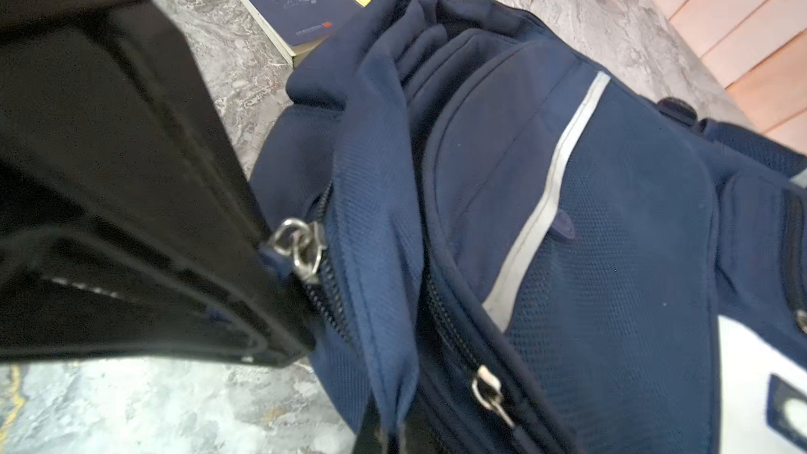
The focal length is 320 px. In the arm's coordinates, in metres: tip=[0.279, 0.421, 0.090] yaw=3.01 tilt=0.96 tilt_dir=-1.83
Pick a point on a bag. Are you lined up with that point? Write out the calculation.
Bag: pixel (579, 268)
Going straight down, the gripper lands at: (358, 399)
Gap right in the image: about 0.085 m
Gap up in the image: about 0.046 m
Image right, in the arm's axes = (cos(yaw), sin(yaw)) = (cos(3.01), sin(3.01)) = (-0.991, 0.131)
Image up, in the arm's axes = (-sin(yaw), cos(yaw)) = (-0.131, -0.991)
Move = gap right * image right + gap up * image up = 0.085 * (-0.991, 0.131) + 0.046 * (-0.131, -0.991) = (-0.090, -0.034) m
Goal = tip + move = (0.279, 0.421) + (-0.090, -0.034) = (0.189, 0.387) m
Length of the move = sqrt((-0.090)^2 + (-0.034)^2) = 0.096 m
Lined up (within 0.02 m)? 0.096 >= 0.02, so no
